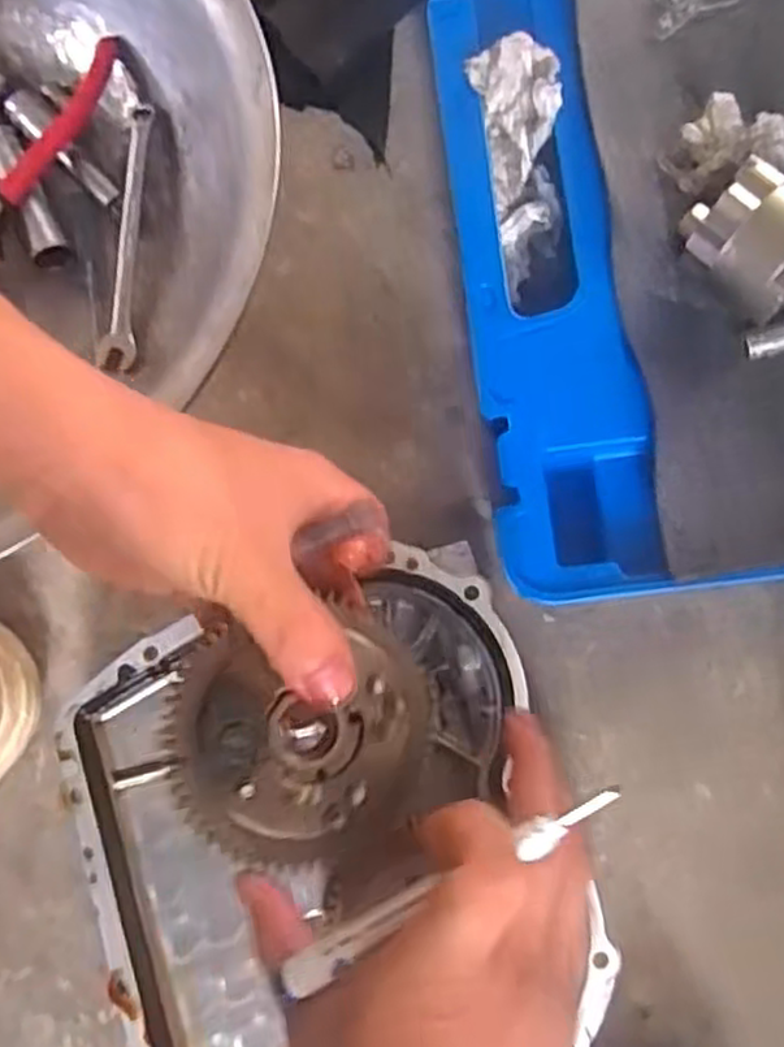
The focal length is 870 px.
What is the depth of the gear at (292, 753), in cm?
31.0
